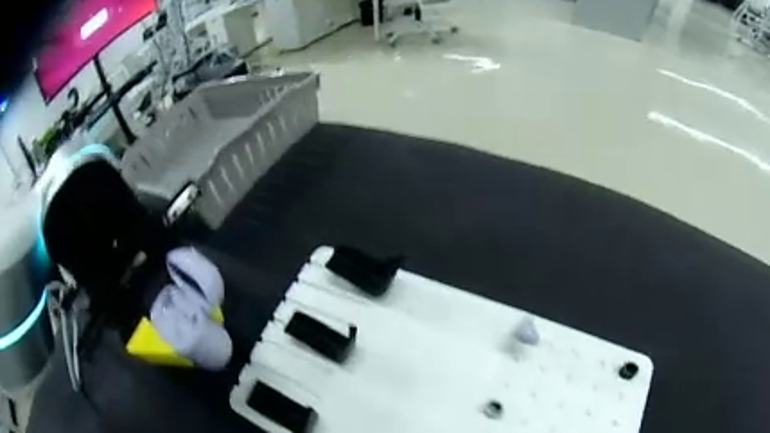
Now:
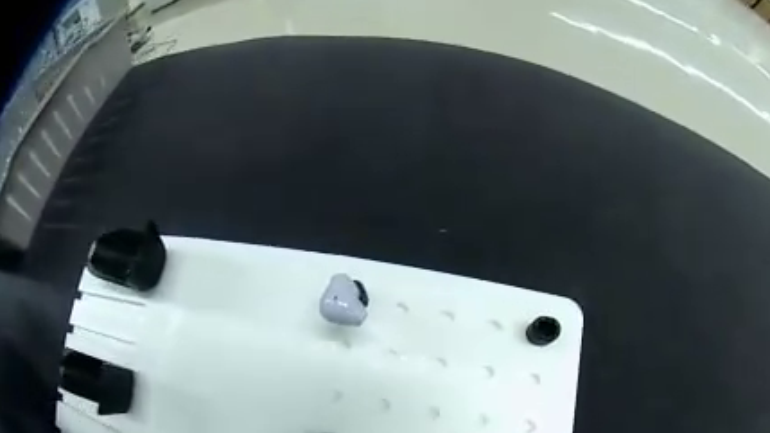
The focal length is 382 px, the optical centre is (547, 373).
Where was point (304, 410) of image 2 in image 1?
[483, 389]
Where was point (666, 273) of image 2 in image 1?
[710, 350]
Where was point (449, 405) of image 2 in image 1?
[570, 402]
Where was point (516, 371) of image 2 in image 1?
[610, 389]
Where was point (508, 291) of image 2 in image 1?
[611, 346]
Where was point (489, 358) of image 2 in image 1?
[595, 380]
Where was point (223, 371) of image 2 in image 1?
[429, 355]
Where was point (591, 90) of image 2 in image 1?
[674, 220]
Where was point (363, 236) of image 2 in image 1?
[529, 300]
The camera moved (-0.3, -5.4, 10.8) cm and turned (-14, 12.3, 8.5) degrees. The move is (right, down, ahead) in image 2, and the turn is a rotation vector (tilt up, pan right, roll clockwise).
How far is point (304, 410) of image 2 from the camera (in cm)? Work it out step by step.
Same point in image 1: (483, 389)
Lens distortion: too large to triangulate
Depth by eye ≈ 12.8 cm
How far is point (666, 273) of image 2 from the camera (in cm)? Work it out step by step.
Same point in image 1: (710, 350)
Lens distortion: too large to triangulate
Depth by eye ≈ 19.7 cm
